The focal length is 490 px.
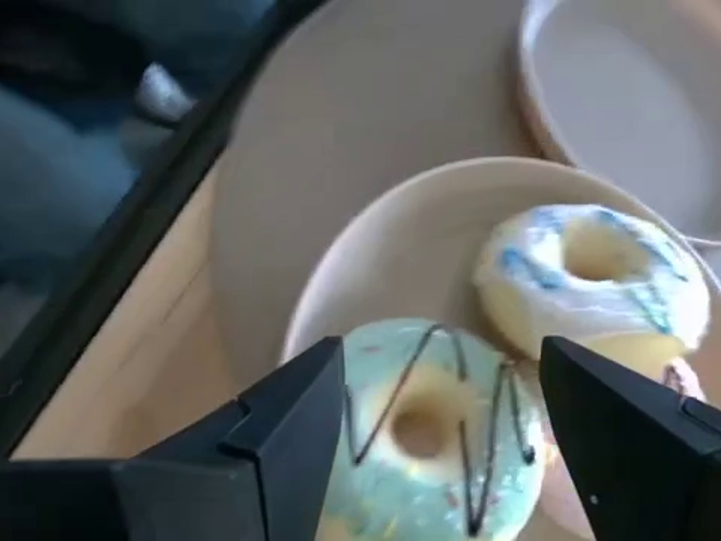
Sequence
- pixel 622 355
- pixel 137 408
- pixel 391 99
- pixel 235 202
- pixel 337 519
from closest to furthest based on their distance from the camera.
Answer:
pixel 337 519, pixel 622 355, pixel 137 408, pixel 235 202, pixel 391 99

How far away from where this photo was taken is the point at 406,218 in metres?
0.193

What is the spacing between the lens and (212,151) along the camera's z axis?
8.62 inches

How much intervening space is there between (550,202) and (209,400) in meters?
0.160

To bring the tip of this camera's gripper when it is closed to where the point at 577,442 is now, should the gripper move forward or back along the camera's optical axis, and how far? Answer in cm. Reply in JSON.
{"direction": "back", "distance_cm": 2.2}

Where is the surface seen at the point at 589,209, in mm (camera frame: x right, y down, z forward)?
(91, -24, 186)

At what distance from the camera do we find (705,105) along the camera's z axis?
10.74 inches

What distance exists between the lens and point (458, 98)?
0.250 metres

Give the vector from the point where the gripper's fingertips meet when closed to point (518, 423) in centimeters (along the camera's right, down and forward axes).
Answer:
(2.6, 2.5, 2.9)

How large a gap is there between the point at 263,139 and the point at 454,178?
3.49 inches

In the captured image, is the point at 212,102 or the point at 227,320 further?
the point at 212,102

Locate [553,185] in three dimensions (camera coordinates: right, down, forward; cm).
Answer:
(8.4, -3.7, 20.5)

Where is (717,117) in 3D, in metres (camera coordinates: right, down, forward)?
(0.213, -0.091, 0.271)

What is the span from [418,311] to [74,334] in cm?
13.0

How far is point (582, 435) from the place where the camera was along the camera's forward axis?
84mm

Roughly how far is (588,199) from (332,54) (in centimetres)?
14.3

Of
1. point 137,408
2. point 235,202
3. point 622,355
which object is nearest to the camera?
point 622,355

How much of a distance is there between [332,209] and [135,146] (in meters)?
0.097

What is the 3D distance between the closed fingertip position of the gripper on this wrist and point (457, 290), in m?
0.095

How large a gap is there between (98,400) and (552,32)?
0.932 ft

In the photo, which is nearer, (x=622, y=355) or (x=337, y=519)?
(x=337, y=519)

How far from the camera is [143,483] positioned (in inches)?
1.52

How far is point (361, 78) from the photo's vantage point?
0.245 meters

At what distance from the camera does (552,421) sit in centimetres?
9.6

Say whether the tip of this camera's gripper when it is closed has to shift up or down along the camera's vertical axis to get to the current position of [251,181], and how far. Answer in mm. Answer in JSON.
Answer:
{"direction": "up", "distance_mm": 58}

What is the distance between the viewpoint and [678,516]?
0.059m

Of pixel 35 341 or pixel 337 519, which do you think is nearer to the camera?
pixel 337 519
